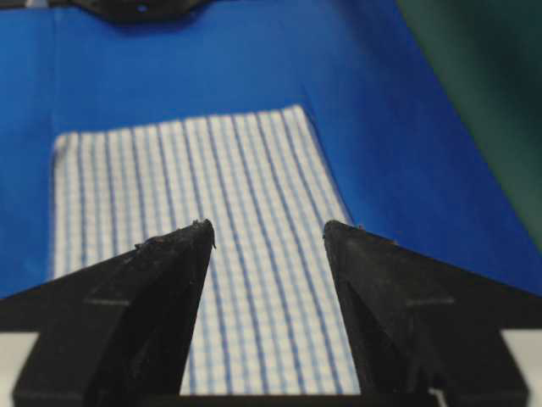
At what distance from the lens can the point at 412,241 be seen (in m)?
0.513

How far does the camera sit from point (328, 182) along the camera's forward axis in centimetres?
54.7

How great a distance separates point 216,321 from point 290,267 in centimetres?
8.3

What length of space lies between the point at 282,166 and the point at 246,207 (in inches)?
2.57

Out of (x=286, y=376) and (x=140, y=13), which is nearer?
(x=286, y=376)

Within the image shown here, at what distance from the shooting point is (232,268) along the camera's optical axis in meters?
0.475

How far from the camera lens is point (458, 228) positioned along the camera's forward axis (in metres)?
0.526

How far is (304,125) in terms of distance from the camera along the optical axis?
0.593 meters

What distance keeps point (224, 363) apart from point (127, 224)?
0.157 m

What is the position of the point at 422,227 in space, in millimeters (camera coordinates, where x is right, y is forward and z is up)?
(147, 523, -15)

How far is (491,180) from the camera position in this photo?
56.8cm

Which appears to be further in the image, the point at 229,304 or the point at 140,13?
the point at 140,13

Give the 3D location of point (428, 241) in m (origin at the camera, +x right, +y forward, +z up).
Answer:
(0.151, 0.514, -0.028)

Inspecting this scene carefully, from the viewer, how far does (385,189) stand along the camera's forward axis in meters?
0.549

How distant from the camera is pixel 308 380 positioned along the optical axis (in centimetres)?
42.3

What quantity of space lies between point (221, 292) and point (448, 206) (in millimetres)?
243
